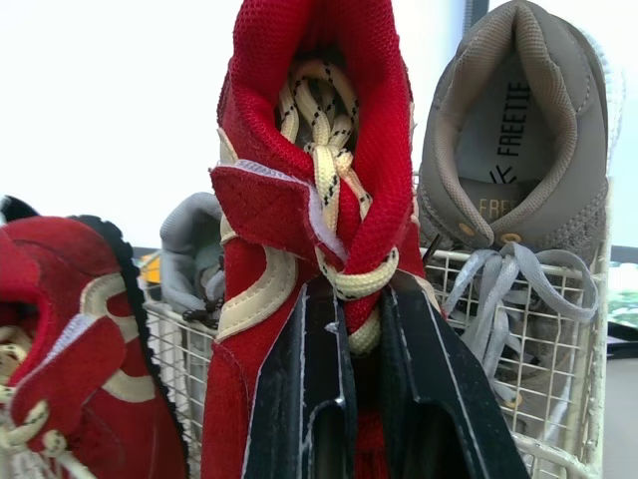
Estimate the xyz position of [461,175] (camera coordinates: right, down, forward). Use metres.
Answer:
(0.074, -0.034, 0.201)

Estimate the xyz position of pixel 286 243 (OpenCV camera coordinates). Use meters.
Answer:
(-0.007, 0.001, 0.090)

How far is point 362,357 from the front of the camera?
76 mm

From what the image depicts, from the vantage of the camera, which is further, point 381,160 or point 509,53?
point 509,53

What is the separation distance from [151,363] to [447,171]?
16.8cm

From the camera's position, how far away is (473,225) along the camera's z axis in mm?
181

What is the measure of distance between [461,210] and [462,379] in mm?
134

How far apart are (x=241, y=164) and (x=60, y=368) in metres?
0.12

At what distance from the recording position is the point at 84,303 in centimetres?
15.6

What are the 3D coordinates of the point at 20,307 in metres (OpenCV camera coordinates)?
(-0.116, 0.026, 0.151)

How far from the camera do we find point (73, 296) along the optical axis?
155mm

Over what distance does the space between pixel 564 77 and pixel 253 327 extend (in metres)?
0.15

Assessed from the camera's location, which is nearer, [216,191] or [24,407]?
[216,191]

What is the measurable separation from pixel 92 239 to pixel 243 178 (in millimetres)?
122

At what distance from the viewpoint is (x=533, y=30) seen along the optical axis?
148mm

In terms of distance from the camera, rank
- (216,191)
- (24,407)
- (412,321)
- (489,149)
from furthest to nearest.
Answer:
1. (489,149)
2. (24,407)
3. (216,191)
4. (412,321)

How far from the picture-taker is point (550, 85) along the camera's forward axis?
0.15m

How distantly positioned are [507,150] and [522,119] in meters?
0.02

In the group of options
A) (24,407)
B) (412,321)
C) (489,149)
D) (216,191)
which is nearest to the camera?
(412,321)

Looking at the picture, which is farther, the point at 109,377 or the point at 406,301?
the point at 109,377

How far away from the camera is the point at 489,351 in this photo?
0.597 feet

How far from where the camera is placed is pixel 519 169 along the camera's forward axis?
18.9 centimetres

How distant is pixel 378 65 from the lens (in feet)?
0.28
